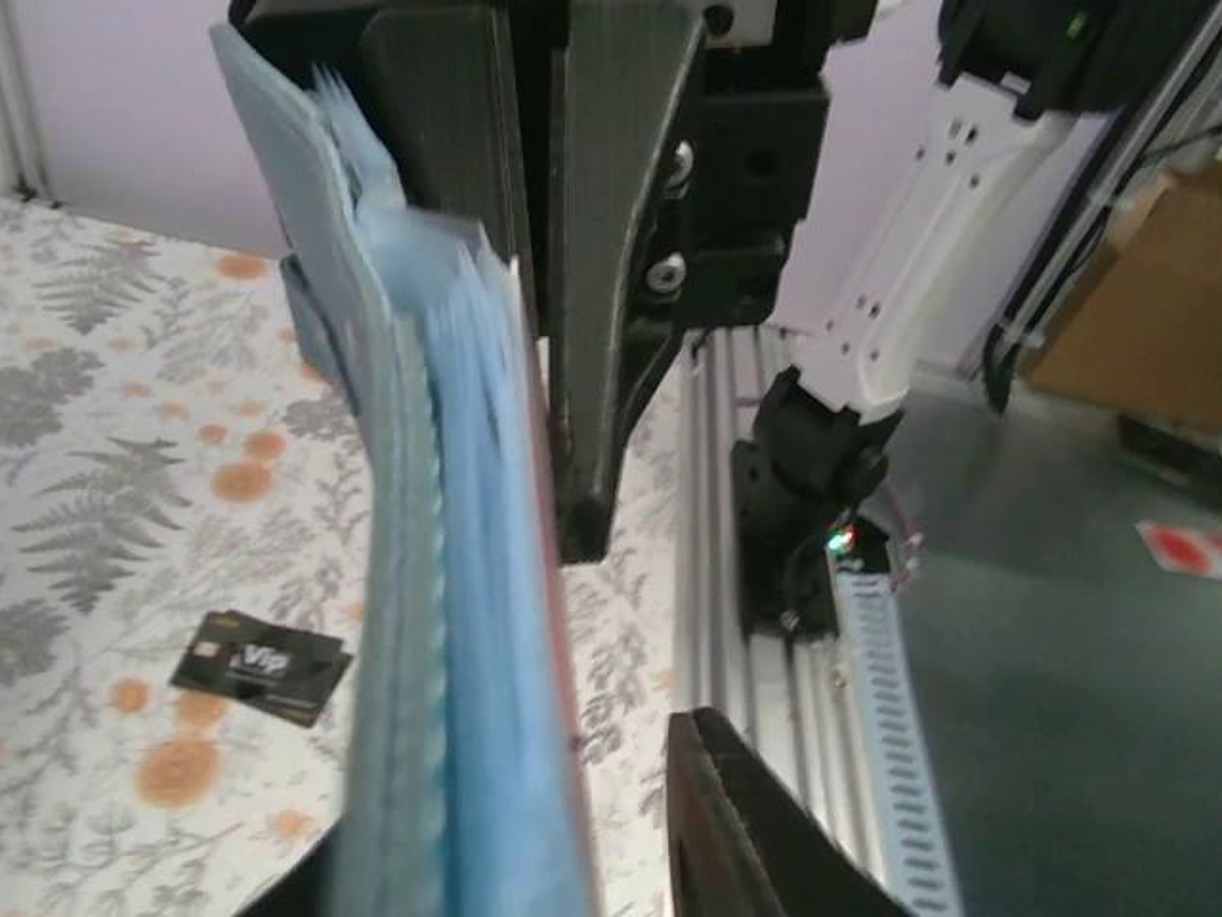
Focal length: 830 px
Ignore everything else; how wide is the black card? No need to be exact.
50mm.
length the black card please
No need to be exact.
90mm.
